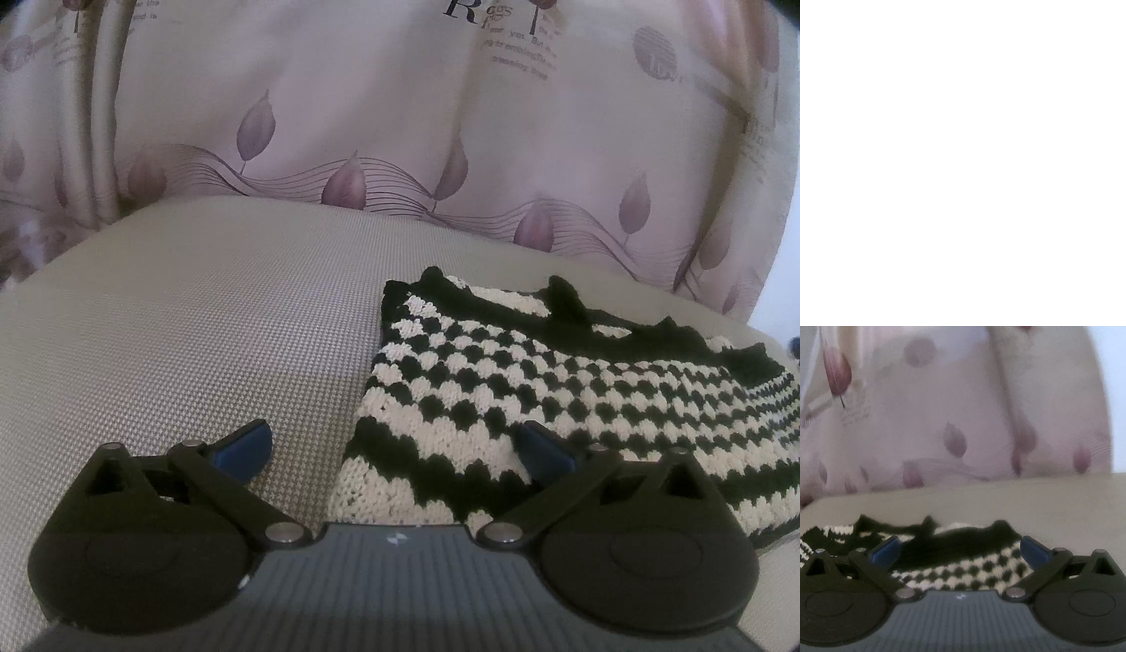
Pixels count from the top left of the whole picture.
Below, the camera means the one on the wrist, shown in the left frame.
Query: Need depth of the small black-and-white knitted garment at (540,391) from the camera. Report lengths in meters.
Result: 0.163 m
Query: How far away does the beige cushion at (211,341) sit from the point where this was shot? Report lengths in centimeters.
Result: 19.7 cm
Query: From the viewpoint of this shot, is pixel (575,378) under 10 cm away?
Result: no
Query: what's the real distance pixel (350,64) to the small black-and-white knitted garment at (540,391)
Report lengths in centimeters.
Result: 39.9 cm
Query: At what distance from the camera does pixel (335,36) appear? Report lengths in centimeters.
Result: 31.8 cm
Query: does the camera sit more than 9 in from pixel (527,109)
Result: yes
